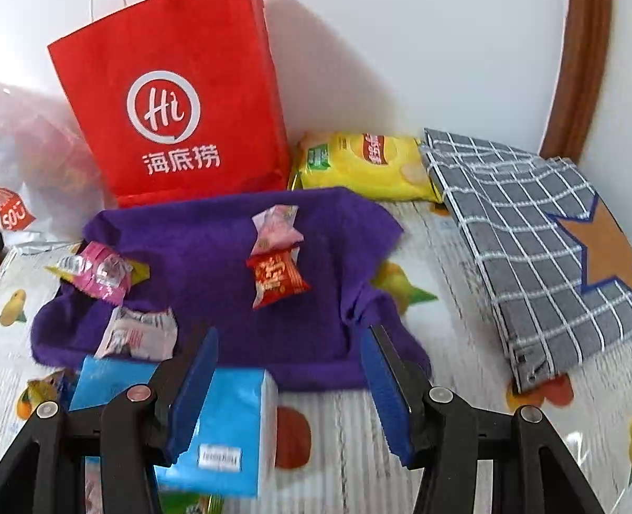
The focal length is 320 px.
(1) Which is further into the scene, the surface at (314, 111) or the purple fleece cloth seen at (200, 254)?
Solution: The surface at (314, 111) is farther.
(2) Is distance camera to the red foil candy packet seen at (276, 279) smaller than 700 millimeters?
Solution: Yes
(3) Camera-to-surface at (242, 315) range? Measure in millimetres. Roughly is fine.
Solution: Close to 290 millimeters.
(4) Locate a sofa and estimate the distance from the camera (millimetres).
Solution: This image doesn't seem to have a sofa in it.
(5) Please tell me the depth of the red paper bag seen at (173, 102) as seen from the camera. Measure in millimetres. Roughly is fine.
Solution: About 273 millimeters from the camera.
